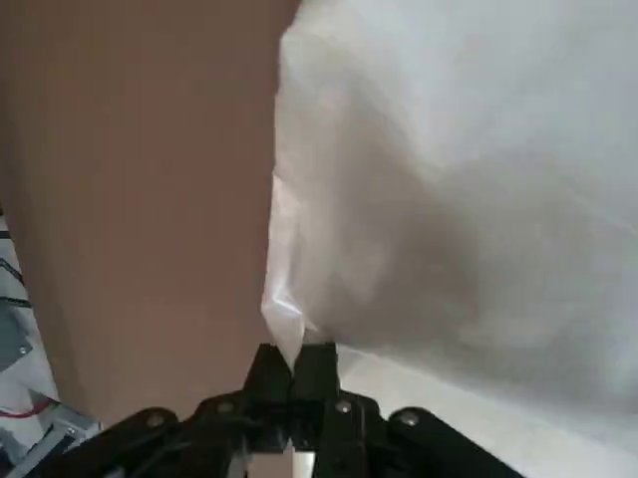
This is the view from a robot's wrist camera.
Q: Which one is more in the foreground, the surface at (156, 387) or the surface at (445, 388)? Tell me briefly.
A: Looks like the surface at (445, 388).
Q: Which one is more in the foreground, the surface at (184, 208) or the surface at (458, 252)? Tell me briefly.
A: Looks like the surface at (458, 252).
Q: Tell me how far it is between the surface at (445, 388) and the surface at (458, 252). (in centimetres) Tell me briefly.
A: I'd say 6.5 centimetres.
